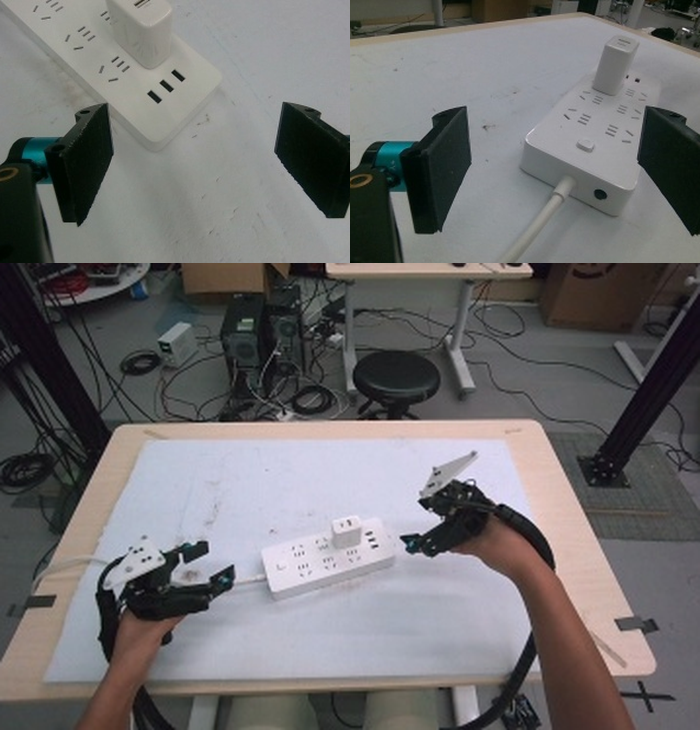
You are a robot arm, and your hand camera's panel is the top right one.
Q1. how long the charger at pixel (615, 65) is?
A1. about 62 millimetres

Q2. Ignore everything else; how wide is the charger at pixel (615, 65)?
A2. about 30 millimetres

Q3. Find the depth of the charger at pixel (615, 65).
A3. about 257 millimetres

